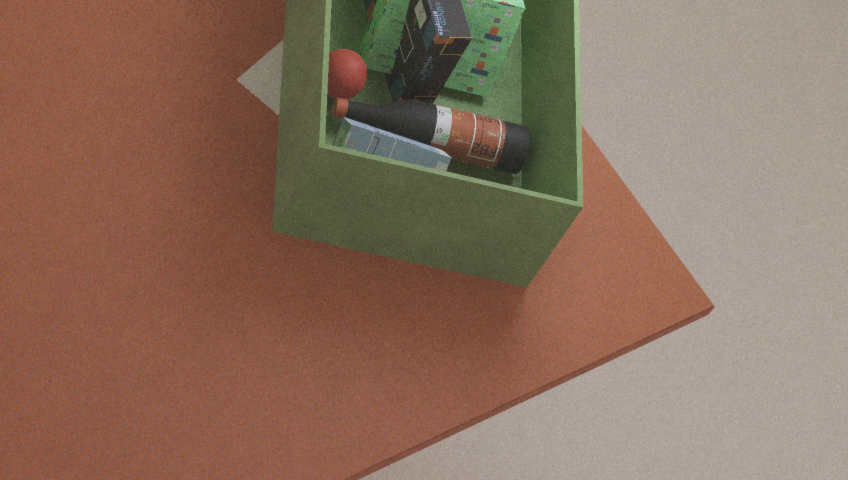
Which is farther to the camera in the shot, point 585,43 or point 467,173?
point 585,43

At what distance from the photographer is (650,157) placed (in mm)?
5698

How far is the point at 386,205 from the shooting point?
3.999 metres

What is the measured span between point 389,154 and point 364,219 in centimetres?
11.4

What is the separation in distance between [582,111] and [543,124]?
1483 mm

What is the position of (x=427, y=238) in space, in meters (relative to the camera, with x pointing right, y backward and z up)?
(0.005, -4.065, 0.002)

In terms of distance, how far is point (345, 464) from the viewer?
3.883m

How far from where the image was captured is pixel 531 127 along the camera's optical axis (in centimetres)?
428.3

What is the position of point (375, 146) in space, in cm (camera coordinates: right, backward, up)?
(-7.1, -406.6, 13.7)

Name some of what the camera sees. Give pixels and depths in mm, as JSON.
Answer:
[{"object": "bottle", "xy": [446, 131], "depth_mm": 4182}]

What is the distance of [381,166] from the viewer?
392.2 cm

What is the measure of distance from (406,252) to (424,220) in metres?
0.086

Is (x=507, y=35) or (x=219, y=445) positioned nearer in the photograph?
(x=219, y=445)

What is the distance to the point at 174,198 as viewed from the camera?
4032mm

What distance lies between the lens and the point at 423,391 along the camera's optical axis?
13.114ft

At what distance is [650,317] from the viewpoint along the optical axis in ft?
13.840

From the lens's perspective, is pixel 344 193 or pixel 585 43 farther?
pixel 585 43

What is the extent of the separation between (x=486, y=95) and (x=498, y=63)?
0.194 feet
